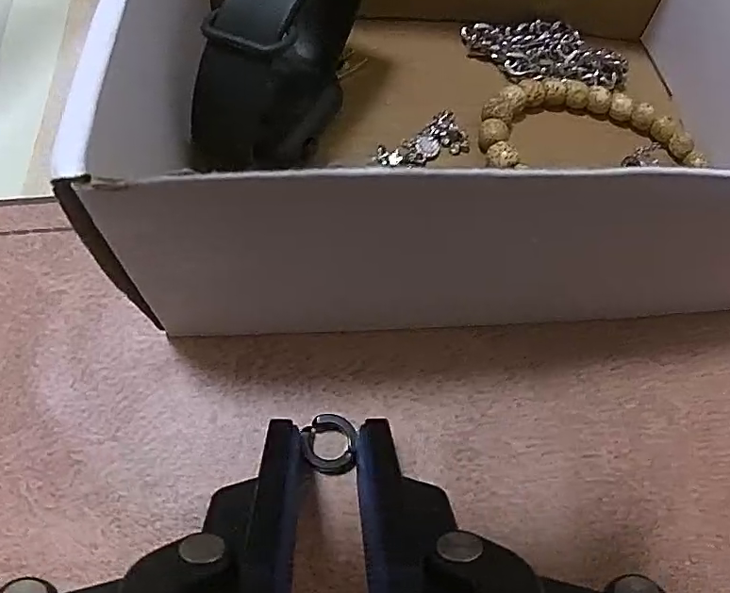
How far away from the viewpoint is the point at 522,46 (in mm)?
183

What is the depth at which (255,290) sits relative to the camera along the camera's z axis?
0.373 feet

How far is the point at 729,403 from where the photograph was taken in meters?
0.144

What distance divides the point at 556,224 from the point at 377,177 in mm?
37

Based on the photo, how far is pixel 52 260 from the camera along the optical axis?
0.470 feet

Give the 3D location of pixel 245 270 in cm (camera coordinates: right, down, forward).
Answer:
(-2.2, -0.5, 10.4)

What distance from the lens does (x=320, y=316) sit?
0.129 m

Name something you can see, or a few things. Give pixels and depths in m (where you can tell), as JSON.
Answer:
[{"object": "white cardboard box", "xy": [462, 248], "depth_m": 0.102}, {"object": "silver chain", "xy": [546, 49]}, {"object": "black wristband", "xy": [281, 41], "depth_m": 0.121}, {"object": "tan beaded bracelet", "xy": [592, 110]}, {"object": "small dark ring", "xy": [327, 445]}]

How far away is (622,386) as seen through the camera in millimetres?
143

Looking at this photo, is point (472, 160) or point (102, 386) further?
point (472, 160)

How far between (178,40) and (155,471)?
0.106 meters

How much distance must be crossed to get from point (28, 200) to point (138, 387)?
70 millimetres

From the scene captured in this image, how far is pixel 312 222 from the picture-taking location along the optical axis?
3.51 inches

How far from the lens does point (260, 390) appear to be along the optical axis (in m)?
0.135

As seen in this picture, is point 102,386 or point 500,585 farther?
point 102,386

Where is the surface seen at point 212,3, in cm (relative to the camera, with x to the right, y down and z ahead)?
(-5.0, -9.9, 17.2)

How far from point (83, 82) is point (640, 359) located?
0.148 m

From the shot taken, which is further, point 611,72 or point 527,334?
point 611,72
